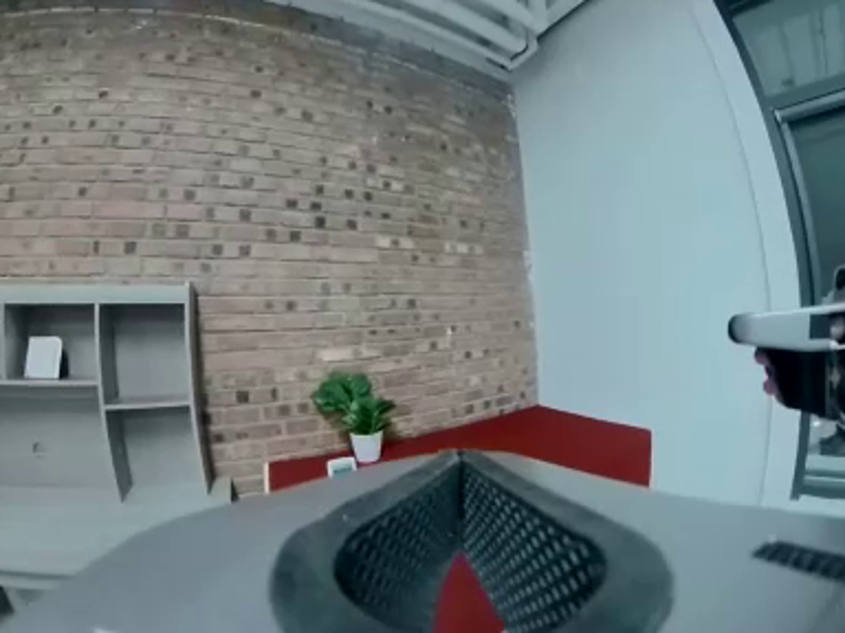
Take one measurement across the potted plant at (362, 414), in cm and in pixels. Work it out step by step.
Actual size: about 27.0 cm
Endpoints: (331, 374), (382, 440)
Apparent size = sqrt((382 - 331)^2 + (440 - 374)^2) = 83 px
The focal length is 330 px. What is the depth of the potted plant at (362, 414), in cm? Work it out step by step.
Distance = focal length * actual size / apparent size = 330 * 27.0 / 83 = 107.3 cm
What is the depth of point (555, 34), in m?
1.542
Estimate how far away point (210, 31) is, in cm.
93.0
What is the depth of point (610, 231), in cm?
132.5
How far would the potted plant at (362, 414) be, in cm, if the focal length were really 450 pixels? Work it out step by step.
Distance = focal length * actual size / apparent size = 450 * 27.0 / 83 = 146.4 cm
